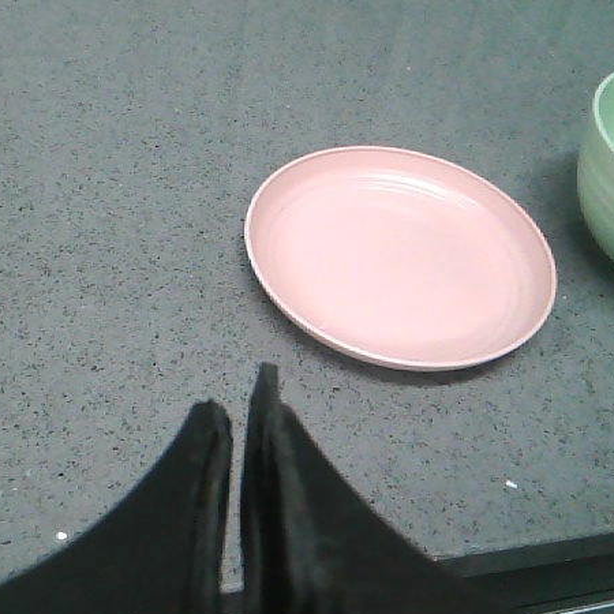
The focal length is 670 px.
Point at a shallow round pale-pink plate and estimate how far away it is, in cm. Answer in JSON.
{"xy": [389, 251], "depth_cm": 45.3}
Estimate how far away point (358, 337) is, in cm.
39.8
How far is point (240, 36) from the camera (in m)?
0.638
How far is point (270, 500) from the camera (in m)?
0.092
